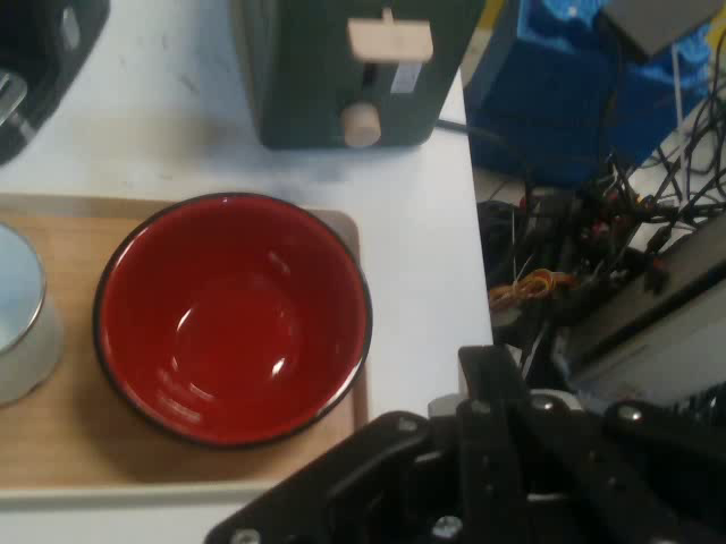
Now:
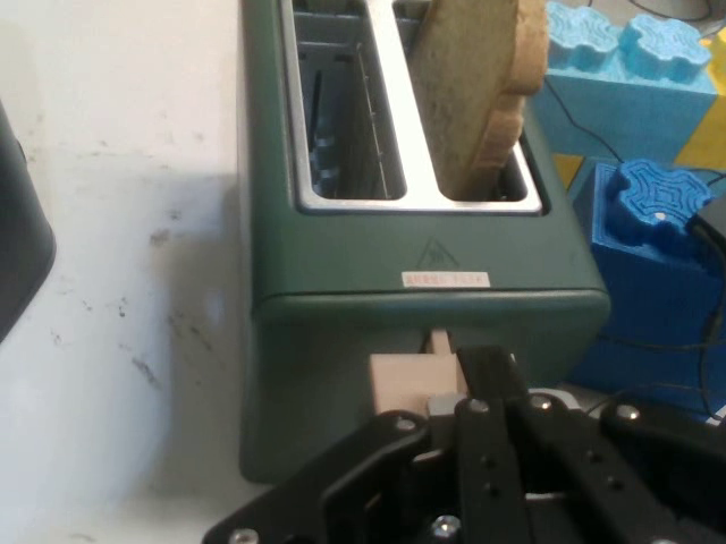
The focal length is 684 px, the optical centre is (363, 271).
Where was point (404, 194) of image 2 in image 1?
out of view
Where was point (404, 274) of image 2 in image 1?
out of view
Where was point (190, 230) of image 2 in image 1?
out of view
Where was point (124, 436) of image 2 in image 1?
[180, 122]
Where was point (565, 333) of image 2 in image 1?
[457, 17]
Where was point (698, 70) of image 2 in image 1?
out of view
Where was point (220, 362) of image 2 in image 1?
[236, 80]
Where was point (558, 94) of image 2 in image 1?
out of view
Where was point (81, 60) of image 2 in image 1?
out of view
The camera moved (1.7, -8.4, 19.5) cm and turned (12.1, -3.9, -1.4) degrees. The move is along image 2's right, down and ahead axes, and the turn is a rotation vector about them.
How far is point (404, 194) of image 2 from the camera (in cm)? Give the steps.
In image 1: out of view, so can't triangulate
Estimated depth ≈ 25.5 cm
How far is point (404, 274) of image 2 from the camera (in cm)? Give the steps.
In image 1: out of view, so can't triangulate
Estimated depth ≈ 22.8 cm
